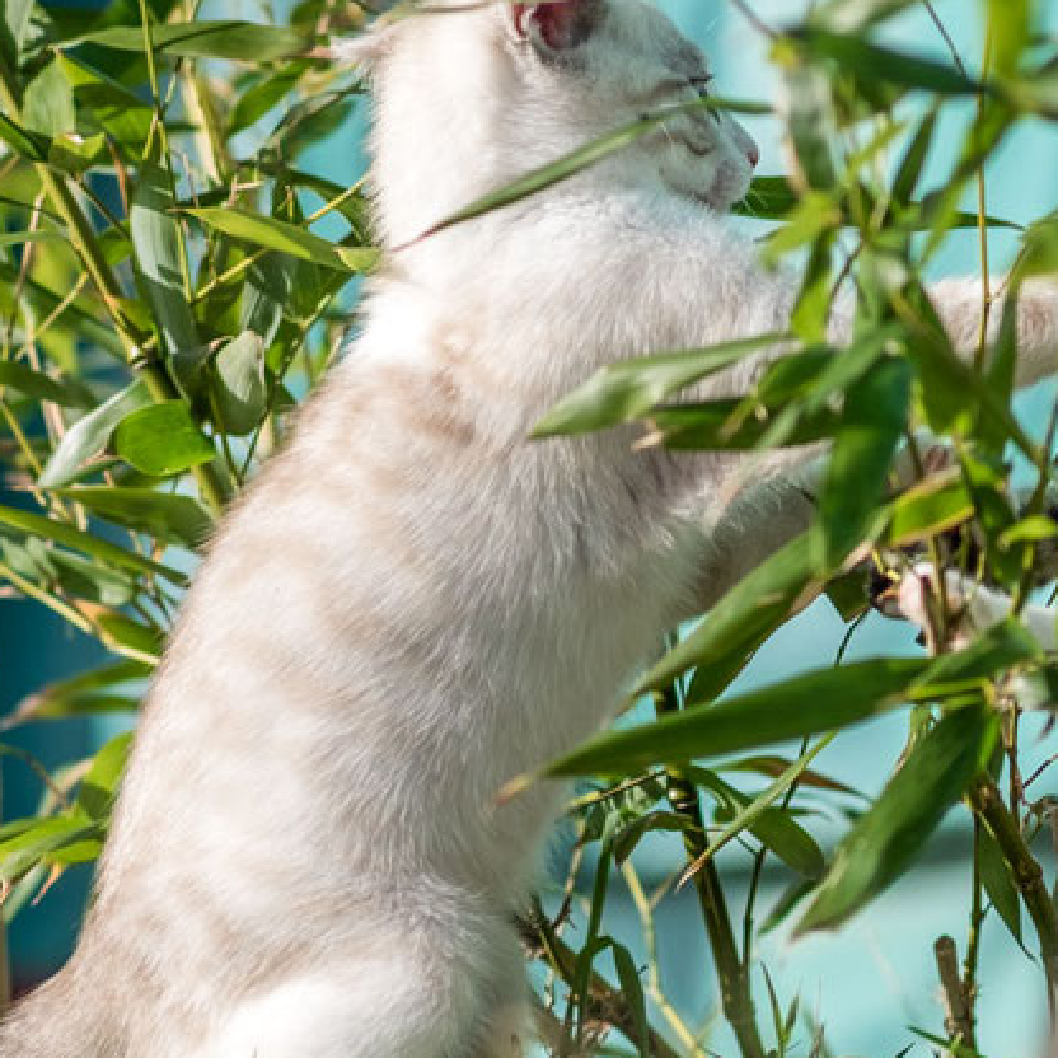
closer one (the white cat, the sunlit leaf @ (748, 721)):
sunlit leaf
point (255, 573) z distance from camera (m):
0.90
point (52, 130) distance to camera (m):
0.96
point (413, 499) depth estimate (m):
0.90
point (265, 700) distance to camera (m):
0.89
